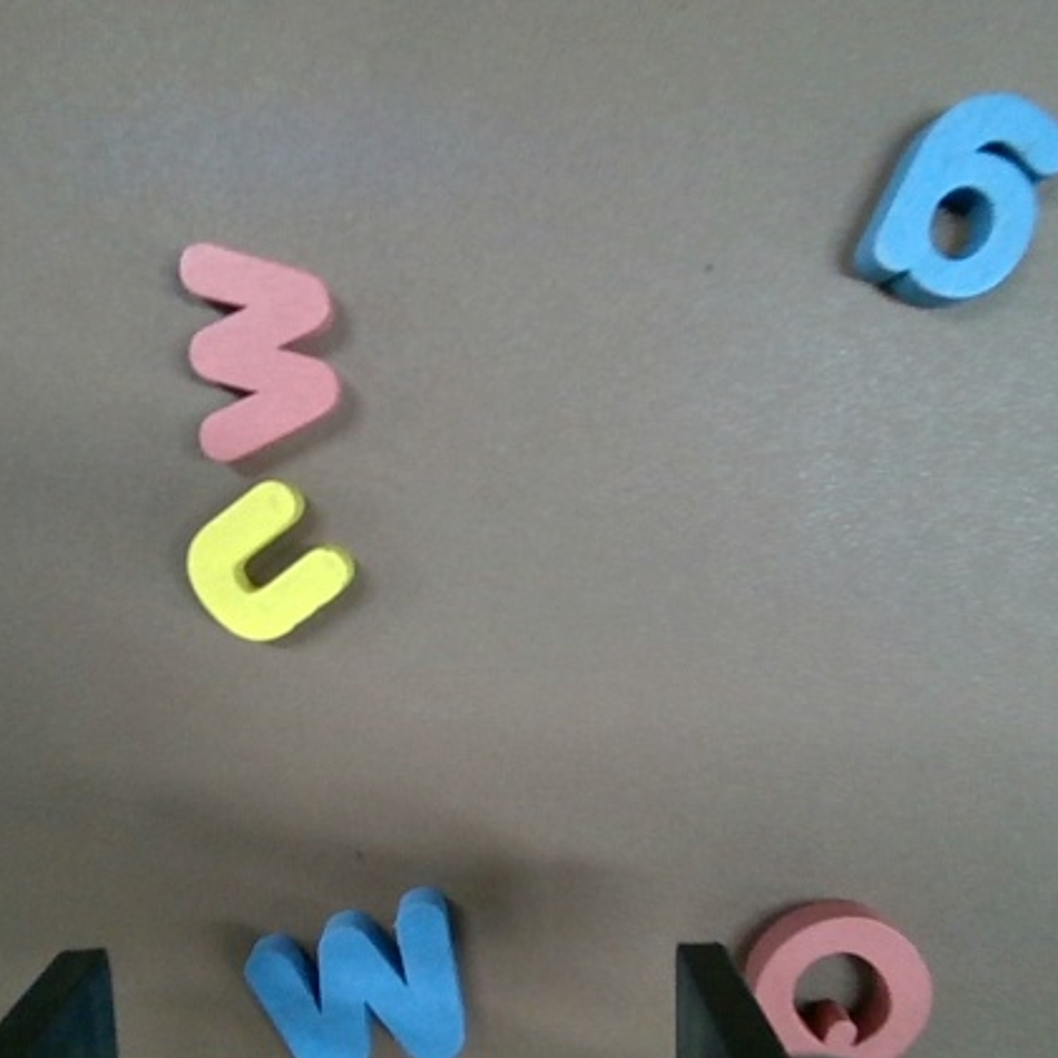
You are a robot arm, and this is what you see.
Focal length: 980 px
Which side of the pink zigzag letter seen at (x=285, y=302), right or left in the camera view, faces away from the small blue toy letter seen at (x=983, y=157)?
a. right b. left

b

Mirror this picture across its vertical midline: is the pink zigzag letter seen at (x=285, y=302) now left or right of centre?
a. right b. left

a

If one sentence says the small blue toy letter seen at (x=983, y=157) is not left of centre and another says the small blue toy letter seen at (x=983, y=157) is not right of centre, which sentence is wrong, the first or the second?
a. the second b. the first

a

